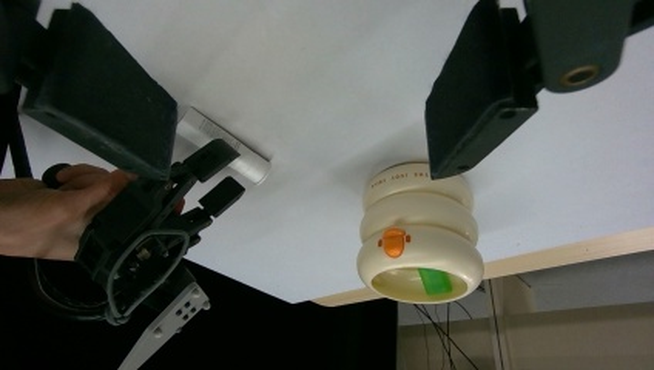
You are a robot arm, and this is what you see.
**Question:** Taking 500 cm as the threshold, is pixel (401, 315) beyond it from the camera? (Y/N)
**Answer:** N

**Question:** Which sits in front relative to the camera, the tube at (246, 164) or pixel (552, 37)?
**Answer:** Should be pixel (552, 37).

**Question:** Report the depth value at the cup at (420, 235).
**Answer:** It's 24.7 cm away.

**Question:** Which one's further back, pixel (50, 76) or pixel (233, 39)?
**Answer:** My answer is pixel (233, 39).

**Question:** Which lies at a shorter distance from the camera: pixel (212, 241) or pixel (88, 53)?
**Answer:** Pixel (88, 53) is closest.

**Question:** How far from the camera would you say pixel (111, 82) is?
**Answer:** 7.5 cm or so.

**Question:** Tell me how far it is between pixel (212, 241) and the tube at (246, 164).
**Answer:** It's about 23.7 cm.

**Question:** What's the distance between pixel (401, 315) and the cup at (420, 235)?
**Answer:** Roughly 186.4 cm.

